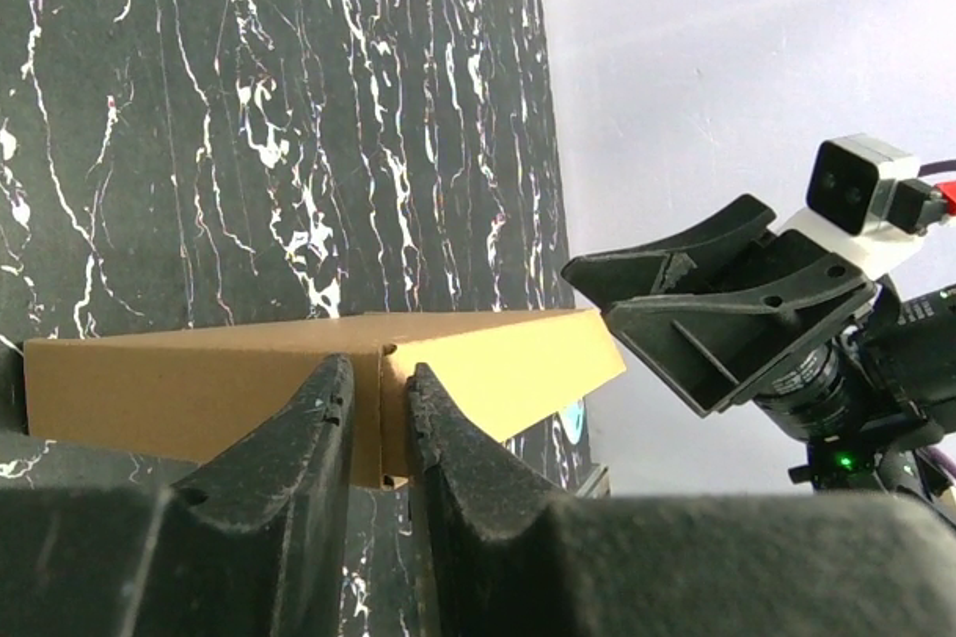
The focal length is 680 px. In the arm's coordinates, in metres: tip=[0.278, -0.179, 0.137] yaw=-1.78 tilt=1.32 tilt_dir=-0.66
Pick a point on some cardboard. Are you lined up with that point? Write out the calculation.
Cardboard: pixel (164, 394)
Spot straight below the gripper: (212, 381)
Offset right in the picture ≈ -0.003 m
Offset up in the picture ≈ -0.003 m
Picture right, in the arm's axes = (cos(yaw), sin(yaw)) = (cos(-1.78), sin(-1.78)) = (-0.208, -0.978)
Picture up, in the arm's axes = (-sin(yaw), cos(yaw)) = (0.978, -0.208)
Move = offset right * picture right + offset up * picture up = -0.003 * (-0.208, -0.978) + (-0.003) * (0.978, -0.208) = (-0.002, 0.004) m
Goal = tip + move = (0.278, -0.179) + (-0.002, 0.004) = (0.276, -0.175) m
Distance to move = sqrt((-0.002)^2 + 0.004^2) = 0.004 m
Lined up (within 0.02 m)? 0.004 < 0.02, so yes
